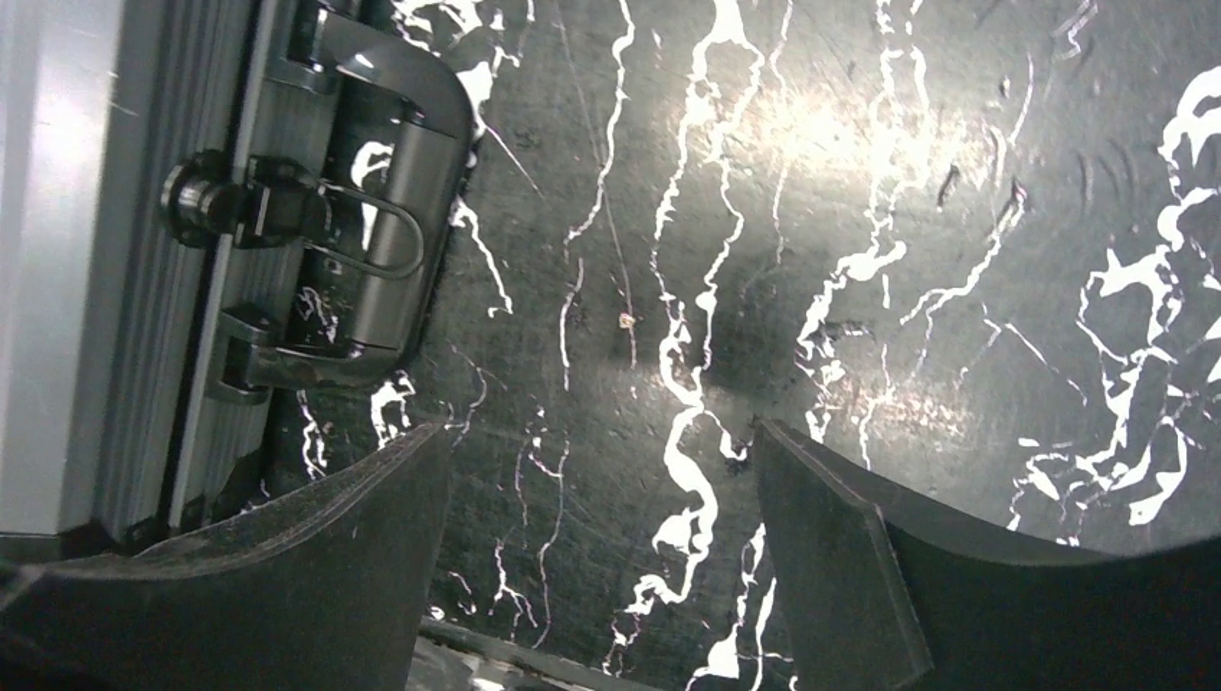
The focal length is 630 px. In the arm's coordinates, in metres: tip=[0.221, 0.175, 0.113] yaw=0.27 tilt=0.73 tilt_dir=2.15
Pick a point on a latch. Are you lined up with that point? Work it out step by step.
Latch: at (268, 208)
Going straight down, the gripper lands at: (670, 354)
Gap right in the picture ≈ -0.133 m
Gap up in the picture ≈ 0.056 m
Picture right, in the arm's axes = (cos(yaw), sin(yaw)) = (cos(0.27), sin(0.27)) = (0.964, 0.267)
Picture up, in the arm's axes = (-sin(yaw), cos(yaw)) = (-0.267, 0.964)
Move = gap right × picture right + gap up × picture up = -0.133 × (0.964, 0.267) + 0.056 × (-0.267, 0.964) = (-0.143, 0.018) m
Goal = tip + move = (0.221, 0.175) + (-0.143, 0.018) = (0.078, 0.193) m
Distance to move = √((-0.143)² + 0.018²) = 0.144 m
Lined up (within 0.02 m)? 0.144 ≥ 0.02, so no
